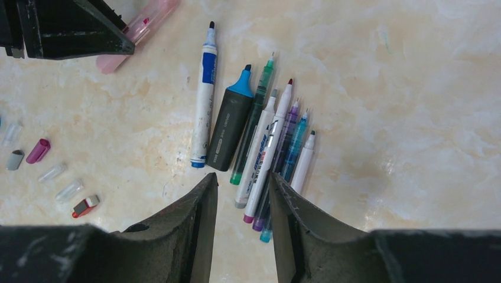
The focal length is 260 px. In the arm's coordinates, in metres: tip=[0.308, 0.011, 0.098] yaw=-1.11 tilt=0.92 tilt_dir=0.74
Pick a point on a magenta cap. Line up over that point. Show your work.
Magenta cap: at (42, 147)
Spot straight below the gripper: (278, 166)
Offset right in the image: about -0.312 m
Offset up in the image: about 0.014 m
Image right, in the arm's axes = (cos(yaw), sin(yaw)) = (cos(-1.11), sin(-1.11)) = (0.445, -0.896)
Image up, in the arm's axes = (-sin(yaw), cos(yaw)) = (0.896, 0.445)
Move = offset right * image right + offset up * image up = -0.312 * (0.445, -0.896) + 0.014 * (0.896, 0.445) = (-0.126, 0.286) m
Goal = tip + move = (0.308, 0.011) + (-0.126, 0.286) = (0.182, 0.297) m
Length of the move = sqrt((-0.126)^2 + 0.286^2) = 0.313 m
Lined up to begin with (within 0.02 m)? 0.313 >= 0.02, so no
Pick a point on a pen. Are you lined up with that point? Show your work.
Pen: at (209, 51)
Spot straight below the gripper: (278, 166)
Offset right in the image: about -0.062 m
Offset up in the image: about 0.105 m
Image right, in the arm's axes = (cos(yaw), sin(yaw)) = (cos(-1.11), sin(-1.11)) = (0.445, -0.896)
Image up, in the arm's axes = (-sin(yaw), cos(yaw)) = (0.896, 0.445)
Move = offset right * image right + offset up * image up = -0.062 * (0.445, -0.896) + 0.105 * (0.896, 0.445) = (0.066, 0.102) m
Goal = tip + move = (0.308, 0.011) + (0.066, 0.102) = (0.374, 0.113) m
Length of the move = sqrt(0.066^2 + 0.102^2) = 0.121 m
Lined up (within 0.02 m)? 0.121 >= 0.02, so no
